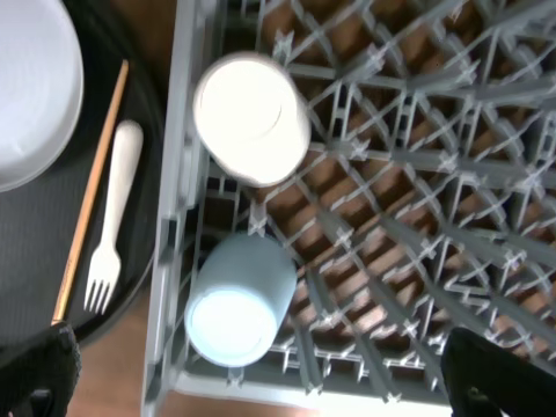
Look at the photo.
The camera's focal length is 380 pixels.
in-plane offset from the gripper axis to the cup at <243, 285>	Left by 0.3in; down by 2.5in.
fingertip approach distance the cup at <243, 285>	4.4in.
